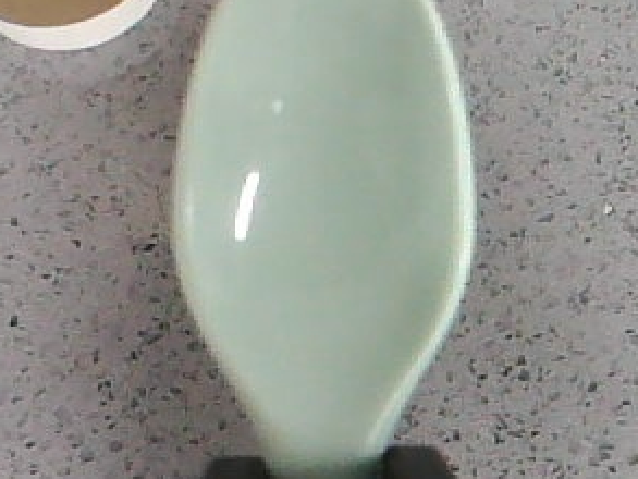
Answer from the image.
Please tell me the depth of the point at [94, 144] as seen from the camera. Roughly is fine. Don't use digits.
Two hundred eighty-nine millimetres
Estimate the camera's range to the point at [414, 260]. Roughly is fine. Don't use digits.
One hundred twenty-four millimetres
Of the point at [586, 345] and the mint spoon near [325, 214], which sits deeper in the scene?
The point at [586, 345]
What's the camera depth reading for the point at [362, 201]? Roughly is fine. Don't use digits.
One hundred twenty-seven millimetres
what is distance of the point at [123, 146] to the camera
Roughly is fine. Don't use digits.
Two hundred eighty-nine millimetres
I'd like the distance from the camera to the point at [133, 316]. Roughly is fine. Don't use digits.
Two hundred seventy-two millimetres
